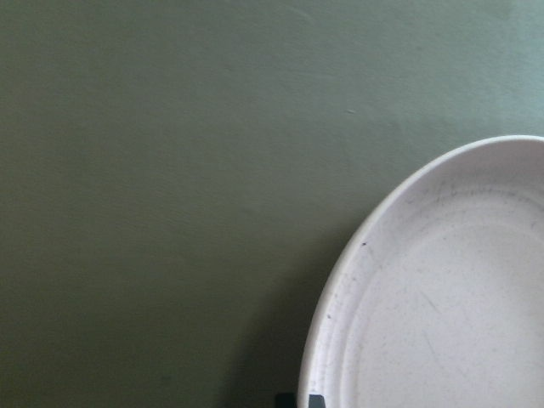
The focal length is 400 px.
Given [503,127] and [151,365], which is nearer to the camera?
[151,365]

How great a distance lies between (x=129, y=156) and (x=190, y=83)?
0.039 meters

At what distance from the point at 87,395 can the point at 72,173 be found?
8.4 centimetres

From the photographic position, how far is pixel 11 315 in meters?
0.144

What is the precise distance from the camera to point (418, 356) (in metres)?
0.178

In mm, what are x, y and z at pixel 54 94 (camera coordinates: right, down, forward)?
(-83, -43, 150)

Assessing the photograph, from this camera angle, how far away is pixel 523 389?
0.192 metres

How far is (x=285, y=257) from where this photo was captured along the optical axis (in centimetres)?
17.2

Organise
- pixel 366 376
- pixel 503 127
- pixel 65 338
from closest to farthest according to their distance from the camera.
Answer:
pixel 65 338, pixel 366 376, pixel 503 127

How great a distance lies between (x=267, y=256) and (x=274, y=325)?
0.097 ft

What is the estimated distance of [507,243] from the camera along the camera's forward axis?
0.198 m

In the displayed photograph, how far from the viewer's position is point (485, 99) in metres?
0.204

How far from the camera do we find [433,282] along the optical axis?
0.600 ft

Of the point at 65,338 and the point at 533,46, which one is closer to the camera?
the point at 65,338

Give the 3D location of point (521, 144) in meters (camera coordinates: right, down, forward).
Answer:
(0.112, -0.028, 0.177)

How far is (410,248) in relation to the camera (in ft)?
0.588

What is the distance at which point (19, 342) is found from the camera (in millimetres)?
144

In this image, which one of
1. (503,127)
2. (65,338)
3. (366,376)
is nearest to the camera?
(65,338)

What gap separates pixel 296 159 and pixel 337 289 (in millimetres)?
59

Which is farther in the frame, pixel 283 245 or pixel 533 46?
pixel 533 46

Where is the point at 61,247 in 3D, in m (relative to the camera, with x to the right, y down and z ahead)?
(-0.079, 0.016, 0.149)

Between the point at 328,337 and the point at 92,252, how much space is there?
0.100m
